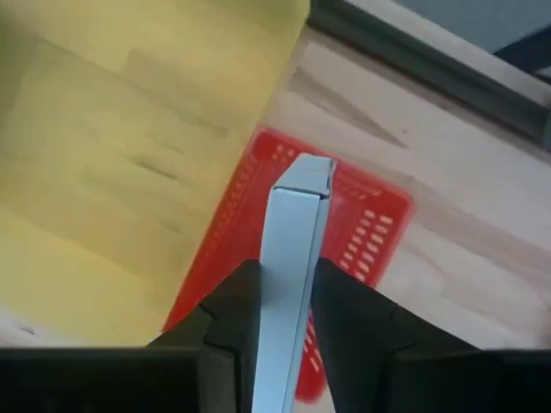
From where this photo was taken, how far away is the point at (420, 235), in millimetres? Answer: 305
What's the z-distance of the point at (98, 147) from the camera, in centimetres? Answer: 27.6
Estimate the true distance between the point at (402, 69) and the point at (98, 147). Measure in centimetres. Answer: 23.8
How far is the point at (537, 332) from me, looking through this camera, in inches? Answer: 12.5
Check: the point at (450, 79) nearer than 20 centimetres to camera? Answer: Nope.
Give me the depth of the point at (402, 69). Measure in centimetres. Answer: 28.9
